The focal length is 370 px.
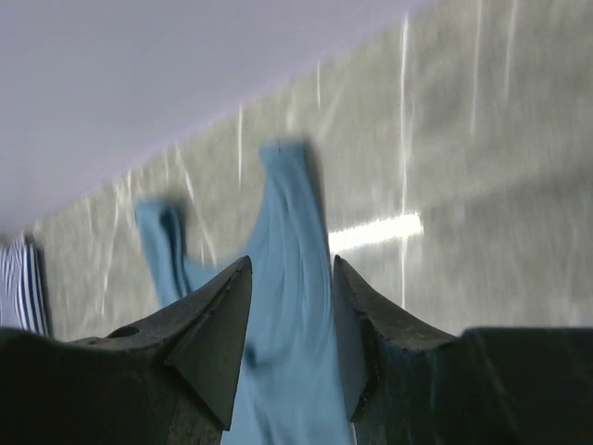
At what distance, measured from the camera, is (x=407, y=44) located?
9.30 inches

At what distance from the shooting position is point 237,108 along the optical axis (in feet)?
1.05

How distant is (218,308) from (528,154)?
197 mm

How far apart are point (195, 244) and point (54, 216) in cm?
30.1

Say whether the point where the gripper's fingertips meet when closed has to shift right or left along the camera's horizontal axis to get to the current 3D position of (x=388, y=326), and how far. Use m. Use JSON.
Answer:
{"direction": "right", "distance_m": 0.024}

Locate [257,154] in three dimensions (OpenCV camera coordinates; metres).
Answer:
(-0.040, -0.057, 0.312)

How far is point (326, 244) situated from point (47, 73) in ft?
0.71

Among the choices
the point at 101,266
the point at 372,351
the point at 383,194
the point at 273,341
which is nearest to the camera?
the point at 372,351

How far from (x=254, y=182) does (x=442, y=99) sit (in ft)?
0.54

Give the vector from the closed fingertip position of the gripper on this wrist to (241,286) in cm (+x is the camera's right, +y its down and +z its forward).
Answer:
(-1.6, 0.5, -2.2)

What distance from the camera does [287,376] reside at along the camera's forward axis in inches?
12.47

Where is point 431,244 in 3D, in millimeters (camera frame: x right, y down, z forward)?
(84, 16, 240)

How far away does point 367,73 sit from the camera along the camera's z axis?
25.3 cm

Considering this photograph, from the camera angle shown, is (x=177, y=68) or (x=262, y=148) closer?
(x=177, y=68)

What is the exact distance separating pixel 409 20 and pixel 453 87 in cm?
5.4

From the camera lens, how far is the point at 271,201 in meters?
0.30

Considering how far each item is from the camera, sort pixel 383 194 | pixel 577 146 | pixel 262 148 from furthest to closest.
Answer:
1. pixel 262 148
2. pixel 383 194
3. pixel 577 146

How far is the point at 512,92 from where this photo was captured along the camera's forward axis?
0.21 metres

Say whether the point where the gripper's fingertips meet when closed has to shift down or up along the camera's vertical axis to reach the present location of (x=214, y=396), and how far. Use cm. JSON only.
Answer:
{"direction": "down", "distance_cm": 2.6}

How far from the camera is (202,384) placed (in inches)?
3.21

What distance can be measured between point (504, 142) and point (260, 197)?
0.19m

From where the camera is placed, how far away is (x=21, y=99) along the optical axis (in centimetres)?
24.7

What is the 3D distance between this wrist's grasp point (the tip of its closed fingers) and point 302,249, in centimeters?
14.0

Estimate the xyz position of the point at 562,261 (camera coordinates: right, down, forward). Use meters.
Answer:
(0.145, 0.023, 0.202)

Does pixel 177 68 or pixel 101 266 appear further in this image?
pixel 101 266

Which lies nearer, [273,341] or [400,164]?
[400,164]

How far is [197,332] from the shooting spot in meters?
0.08
